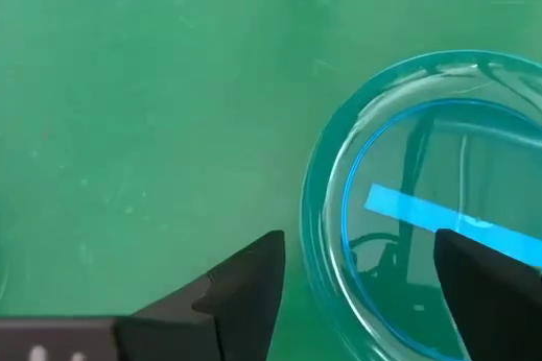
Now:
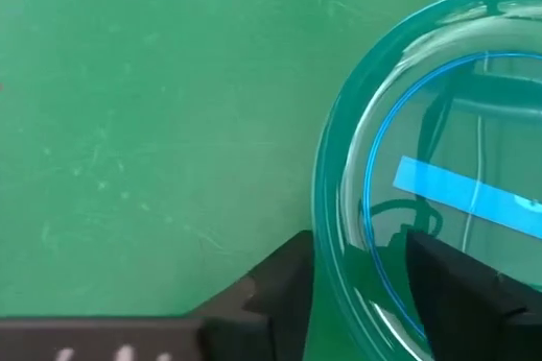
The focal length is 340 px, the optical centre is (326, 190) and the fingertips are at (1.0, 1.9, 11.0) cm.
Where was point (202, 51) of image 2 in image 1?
[210, 100]
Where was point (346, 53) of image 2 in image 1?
[327, 103]
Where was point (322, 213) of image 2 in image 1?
[307, 231]
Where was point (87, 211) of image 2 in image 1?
[115, 232]
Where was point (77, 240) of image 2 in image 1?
[107, 256]
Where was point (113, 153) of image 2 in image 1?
[137, 184]
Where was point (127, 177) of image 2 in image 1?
[149, 204]
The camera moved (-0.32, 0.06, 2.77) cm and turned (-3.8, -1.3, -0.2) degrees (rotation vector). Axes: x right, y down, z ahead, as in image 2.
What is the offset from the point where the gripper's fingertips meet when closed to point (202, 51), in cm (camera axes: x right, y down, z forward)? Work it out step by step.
Same point in image 1: (210, 100)
Lens distortion: small
Corrected for the turn = (210, 100) rotated by (3.8, 1.3, 0.2) degrees = (217, 76)
Shift in y = 76 - 51 = 25 px
Pixels from centre = 76 - 190 = -114 px
Depth = (focal length * move down - pixels from centre * move ahead) / shift = (340 * 0.06 - (-114) * 2.77) / 25 = (20.4 - (-315.78)) / 25 = 336.18 / 25 = 13.4 cm
Right of the camera = (x - centre x) * depth / focal length = (202 - 326) * 13.4 / 340 = -4.9 cm
Down from the camera = (y - centre y) * depth / focal length = (51 - 190) * 13.4 / 340 = -5.5 cm
Offset = (right, down, depth) - fingertips = (-4.9, -5.5, 13.4) - (1.0, 1.9, 11.0) = (-5.9, -7.4, 2.4) cm
Would the fingertips close on that exact spot? no
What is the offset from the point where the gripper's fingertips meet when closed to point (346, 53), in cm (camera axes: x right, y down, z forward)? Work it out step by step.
Same point in image 1: (327, 103)
Lens distortion: small
Corrected for the turn = (327, 103) rotated by (3.8, 1.3, 0.2) degrees = (335, 79)
Shift in y = 79 - 53 = 26 px
Pixels from centre = 79 - 190 = -111 px
Depth = (focal length * move down - pixels from centre * move ahead) / shift = (340 * 0.06 - (-111) * 2.77) / 26 = (20.4 - (-307.47)) / 26 = 327.87 / 26 = 12.6 cm
Right of the camera = (x - centre x) * depth / focal length = (346 - 326) * 12.6 / 340 = 0.7 cm
Down from the camera = (y - centre y) * depth / focal length = (53 - 190) * 12.6 / 340 = -5.1 cm
Offset = (right, down, depth) - fingertips = (0.7, -5.1, 12.6) - (1.0, 1.9, 11.0) = (-0.3, -7.0, 1.6) cm
Would the fingertips close on that exact spot? no
